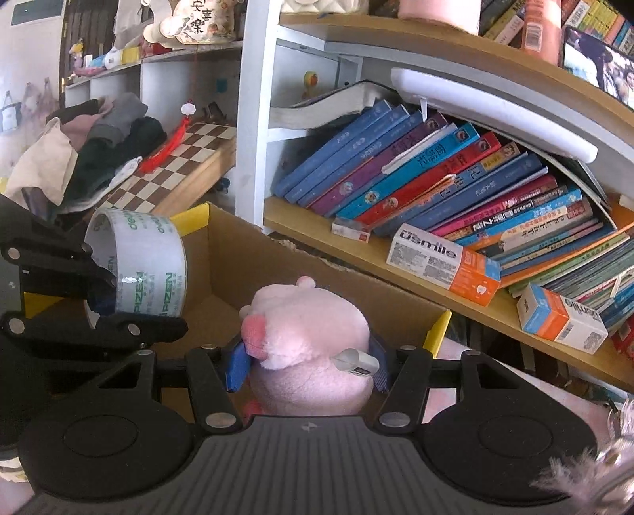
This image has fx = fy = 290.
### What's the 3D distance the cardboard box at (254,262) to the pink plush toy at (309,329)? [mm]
161mm

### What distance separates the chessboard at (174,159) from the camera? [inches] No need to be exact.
16in

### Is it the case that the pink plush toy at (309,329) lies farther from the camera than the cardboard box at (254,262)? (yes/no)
no

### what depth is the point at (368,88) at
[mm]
310mm

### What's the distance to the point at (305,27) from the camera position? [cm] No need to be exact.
29cm

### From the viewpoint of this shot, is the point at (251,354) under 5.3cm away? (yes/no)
no

